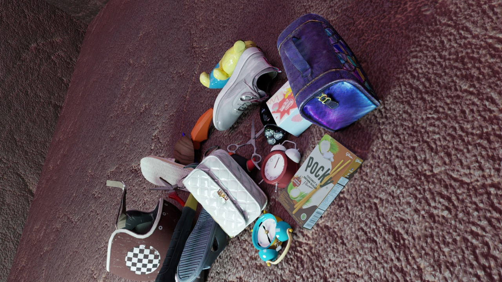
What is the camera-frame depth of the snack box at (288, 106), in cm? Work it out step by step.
Edges: (276, 91), (300, 134)
Actual size parallel to the image plane: about 11.9 cm
Size in the image = sqrt((300 - 276)^2 + (134 - 91)^2) = 49 px
Focal length: about 360 px
Depth = focal length * actual size / size in the image = 360 * 11.9 / 49 = 87.4 cm
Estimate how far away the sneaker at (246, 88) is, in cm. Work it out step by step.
Edges: (262, 51), (216, 129)
Actual size parallel to the image plane: about 25.9 cm
Size in the image = sqrt((262 - 216)^2 + (129 - 51)^2) = 91 px
Depth = focal length * actual size / size in the image = 360 * 25.9 / 91 = 102.5 cm
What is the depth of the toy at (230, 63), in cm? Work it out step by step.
Edges: (204, 86), (253, 42)
Actual size parallel to the image plane: about 20.4 cm
Size in the image = sqrt((253 - 204)^2 + (86 - 42)^2) = 66 px
Depth = focal length * actual size / size in the image = 360 * 20.4 / 66 = 111.3 cm
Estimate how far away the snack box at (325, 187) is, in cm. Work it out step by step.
Edges: (345, 146), (292, 216)
Actual size parallel to the image plane: about 18.9 cm
Size in the image = sqrt((345 - 292)^2 + (216 - 146)^2) = 88 px
Depth = focal length * actual size / size in the image = 360 * 18.9 / 88 = 77.3 cm
